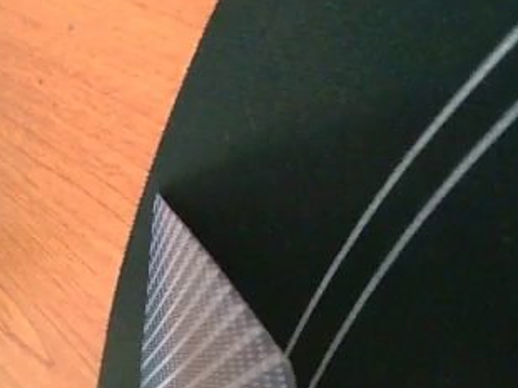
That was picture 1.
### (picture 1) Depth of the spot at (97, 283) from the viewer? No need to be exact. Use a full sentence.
The camera sees the spot at (97, 283) at a depth of 6 inches.

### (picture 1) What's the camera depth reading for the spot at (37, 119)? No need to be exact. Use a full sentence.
The camera sees the spot at (37, 119) at a depth of 6 inches.

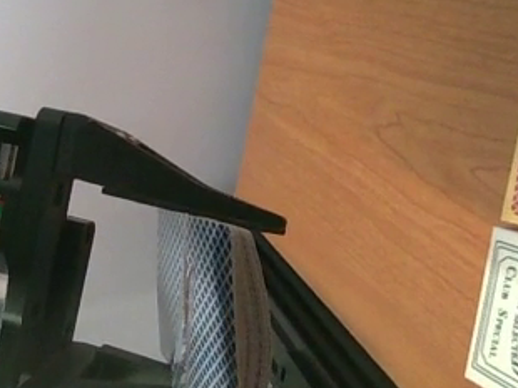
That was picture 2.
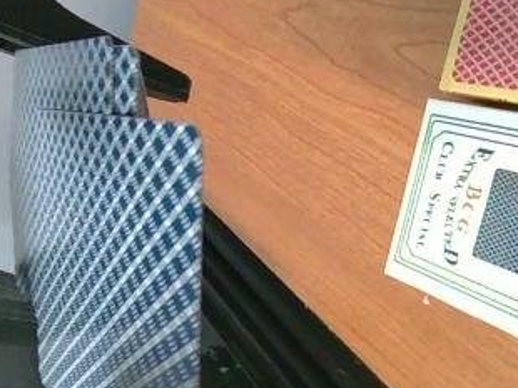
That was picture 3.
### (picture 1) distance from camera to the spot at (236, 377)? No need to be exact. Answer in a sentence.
The camera's distance to the spot at (236, 377) comes out to 4 inches.

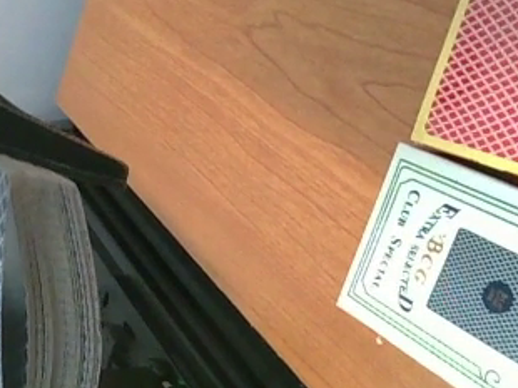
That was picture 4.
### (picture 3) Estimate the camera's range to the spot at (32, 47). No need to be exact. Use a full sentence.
The spot at (32, 47) lies at roughly 6 inches from the camera.

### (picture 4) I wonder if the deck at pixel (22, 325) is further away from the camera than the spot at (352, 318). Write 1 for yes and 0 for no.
0

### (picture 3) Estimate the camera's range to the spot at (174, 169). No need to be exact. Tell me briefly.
The depth of the spot at (174, 169) is 3 inches.

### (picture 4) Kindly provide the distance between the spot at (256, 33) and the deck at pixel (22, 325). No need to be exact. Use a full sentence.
The estimated distance from the deck at pixel (22, 325) to the spot at (256, 33) is 10 inches.

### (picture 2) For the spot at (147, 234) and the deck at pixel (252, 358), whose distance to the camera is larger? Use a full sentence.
For the spot at (147, 234) versus the deck at pixel (252, 358), the deeper object is the spot at (147, 234).

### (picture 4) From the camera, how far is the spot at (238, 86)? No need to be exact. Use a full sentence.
In camera coordinates, the spot at (238, 86) has a depth of 13 inches.

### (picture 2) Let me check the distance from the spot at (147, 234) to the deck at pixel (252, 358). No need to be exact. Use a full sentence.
The straight-line distance between the spot at (147, 234) and the deck at pixel (252, 358) is 18 inches.

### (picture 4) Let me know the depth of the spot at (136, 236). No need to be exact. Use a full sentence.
The spot at (136, 236) lies at roughly 16 inches from the camera.

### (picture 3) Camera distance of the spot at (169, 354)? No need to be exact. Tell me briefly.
The spot at (169, 354) sits 3 inches from the camera.

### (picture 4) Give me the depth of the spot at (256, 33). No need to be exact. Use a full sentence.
The estimated depth of the spot at (256, 33) from the camera is 13 inches.

